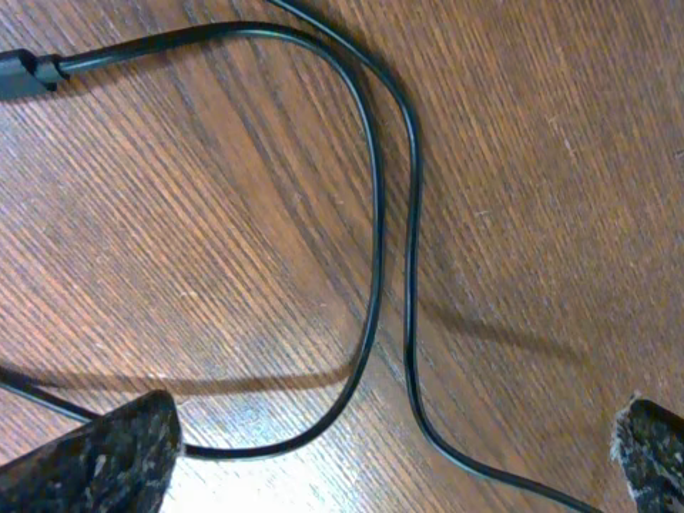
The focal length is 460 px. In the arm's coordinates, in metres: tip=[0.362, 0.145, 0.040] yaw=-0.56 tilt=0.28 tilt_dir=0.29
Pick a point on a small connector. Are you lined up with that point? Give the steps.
Small connector: pixel (6, 76)
Going straight down, the gripper lands at: (378, 328)
Gap right in the image: about -0.086 m
Gap up in the image: about 0.069 m
Image right, in the arm's axes = (cos(yaw), sin(yaw)) = (cos(-0.56), sin(-0.56)) = (0.847, -0.531)
Image up, in the arm's axes = (-sin(yaw), cos(yaw)) = (0.531, 0.847)
Move = gap right * image right + gap up * image up = -0.086 * (0.847, -0.531) + 0.069 * (0.531, 0.847) = (-0.036, 0.104) m
Target = tip + move = (0.362, 0.145) + (-0.036, 0.104) = (0.326, 0.249) m
Distance to move = sqrt((-0.036)^2 + 0.104^2) = 0.110 m
Lined up (within 0.02 m)? 0.110 >= 0.02, so no
